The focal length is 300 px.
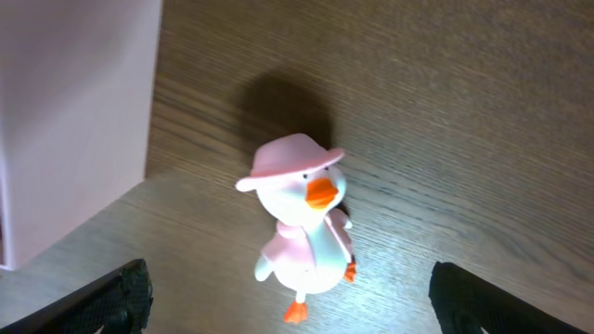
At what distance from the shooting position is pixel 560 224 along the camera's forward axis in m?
0.21

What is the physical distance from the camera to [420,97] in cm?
19.0

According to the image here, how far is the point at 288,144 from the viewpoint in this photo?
0.569 feet

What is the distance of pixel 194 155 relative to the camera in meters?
0.22

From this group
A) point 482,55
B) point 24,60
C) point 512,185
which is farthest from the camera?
point 512,185

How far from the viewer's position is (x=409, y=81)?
0.19 meters

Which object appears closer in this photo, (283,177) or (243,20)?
(283,177)

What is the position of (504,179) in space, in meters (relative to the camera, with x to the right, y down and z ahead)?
(0.142, 0.009, 0.202)

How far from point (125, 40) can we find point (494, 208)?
25.5cm

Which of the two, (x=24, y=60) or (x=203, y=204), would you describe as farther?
(x=203, y=204)

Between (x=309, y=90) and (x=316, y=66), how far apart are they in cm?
1.5

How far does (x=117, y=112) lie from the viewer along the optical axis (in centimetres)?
16.9

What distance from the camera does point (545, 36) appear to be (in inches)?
6.79

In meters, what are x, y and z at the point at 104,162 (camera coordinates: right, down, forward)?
(-0.108, -0.002, 0.170)

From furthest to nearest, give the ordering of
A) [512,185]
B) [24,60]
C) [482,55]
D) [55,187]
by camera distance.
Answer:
1. [512,185]
2. [482,55]
3. [55,187]
4. [24,60]

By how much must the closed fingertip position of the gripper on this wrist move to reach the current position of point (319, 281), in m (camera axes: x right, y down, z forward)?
(0.016, 0.036, 0.090)

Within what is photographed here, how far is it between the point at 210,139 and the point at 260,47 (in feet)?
0.23

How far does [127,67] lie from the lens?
0.17 metres

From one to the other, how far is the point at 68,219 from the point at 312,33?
0.17m

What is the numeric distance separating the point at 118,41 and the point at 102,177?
0.08 meters

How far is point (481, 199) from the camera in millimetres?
208

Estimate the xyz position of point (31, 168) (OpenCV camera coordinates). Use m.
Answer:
(-0.107, 0.001, 0.121)

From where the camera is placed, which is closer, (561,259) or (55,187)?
(55,187)

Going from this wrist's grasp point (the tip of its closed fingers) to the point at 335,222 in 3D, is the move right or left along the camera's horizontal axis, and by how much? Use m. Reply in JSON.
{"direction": "right", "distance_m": 0.027}

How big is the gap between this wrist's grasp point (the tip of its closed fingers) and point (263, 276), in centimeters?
9.6

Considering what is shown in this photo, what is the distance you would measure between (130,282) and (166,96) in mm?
150

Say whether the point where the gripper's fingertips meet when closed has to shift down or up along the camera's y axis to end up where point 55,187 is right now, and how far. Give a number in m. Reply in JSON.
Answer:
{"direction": "up", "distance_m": 0.025}
